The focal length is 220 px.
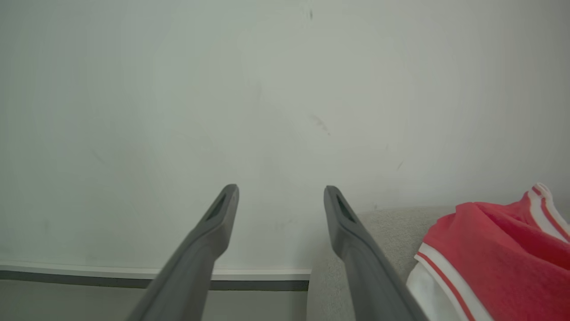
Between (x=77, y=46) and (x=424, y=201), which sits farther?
(x=424, y=201)

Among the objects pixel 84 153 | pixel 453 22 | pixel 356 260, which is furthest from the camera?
pixel 84 153

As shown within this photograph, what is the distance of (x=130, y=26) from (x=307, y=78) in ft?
0.92

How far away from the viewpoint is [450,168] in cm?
41.4

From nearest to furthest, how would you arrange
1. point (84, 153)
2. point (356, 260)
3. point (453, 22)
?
point (356, 260) < point (453, 22) < point (84, 153)

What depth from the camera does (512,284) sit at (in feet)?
0.39

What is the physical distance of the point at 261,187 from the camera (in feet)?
1.45

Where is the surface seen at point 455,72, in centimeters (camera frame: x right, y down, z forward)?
(28.5, -17.1, 33.9)

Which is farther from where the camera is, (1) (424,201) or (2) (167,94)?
(1) (424,201)

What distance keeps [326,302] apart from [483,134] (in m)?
0.41

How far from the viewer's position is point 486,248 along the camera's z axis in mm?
140

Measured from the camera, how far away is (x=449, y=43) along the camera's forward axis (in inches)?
12.63

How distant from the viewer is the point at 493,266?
131 millimetres

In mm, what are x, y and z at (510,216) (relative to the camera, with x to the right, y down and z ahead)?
(189, 33, 167)

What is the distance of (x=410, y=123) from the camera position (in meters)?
0.38

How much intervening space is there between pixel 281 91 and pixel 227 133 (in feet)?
0.39

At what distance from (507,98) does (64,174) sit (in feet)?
2.79

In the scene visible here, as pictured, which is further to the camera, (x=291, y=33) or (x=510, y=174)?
(x=510, y=174)

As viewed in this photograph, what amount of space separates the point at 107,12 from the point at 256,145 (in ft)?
0.98

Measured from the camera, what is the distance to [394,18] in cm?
30.9

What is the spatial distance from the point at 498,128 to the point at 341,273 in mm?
406

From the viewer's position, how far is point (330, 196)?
0.324 ft

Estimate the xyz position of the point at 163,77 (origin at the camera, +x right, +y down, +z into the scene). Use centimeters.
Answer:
(-19.1, -16.2, 35.1)
